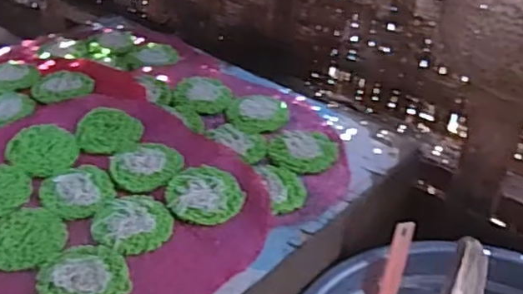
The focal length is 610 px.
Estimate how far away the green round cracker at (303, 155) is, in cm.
74.1
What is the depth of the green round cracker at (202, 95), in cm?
84.5
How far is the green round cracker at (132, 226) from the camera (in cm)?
62.7
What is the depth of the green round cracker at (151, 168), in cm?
69.6
